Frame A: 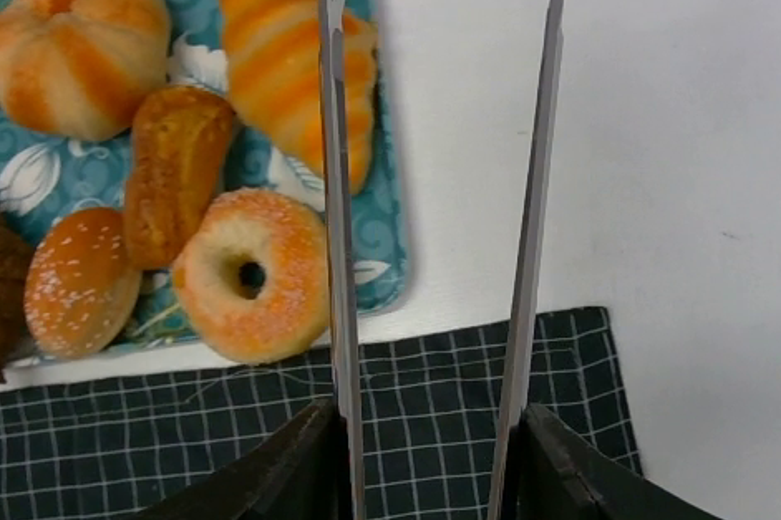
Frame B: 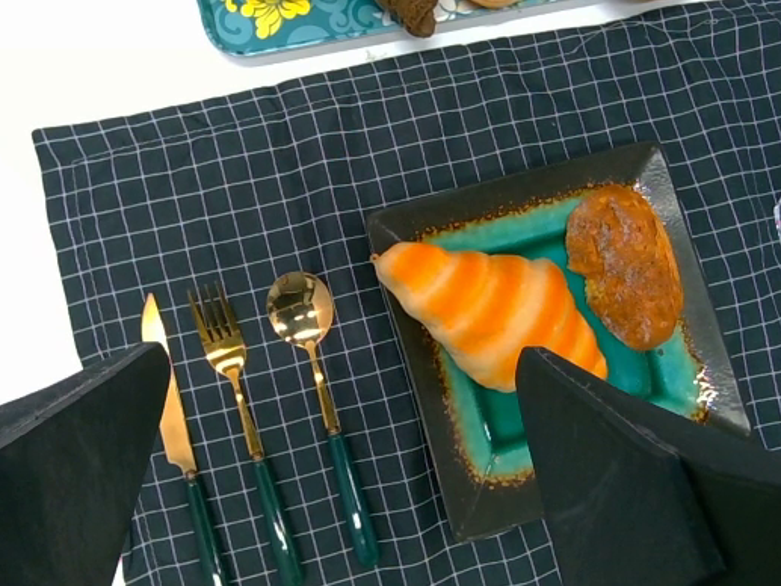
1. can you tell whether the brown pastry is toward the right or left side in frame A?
left
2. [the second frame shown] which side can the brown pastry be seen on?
right
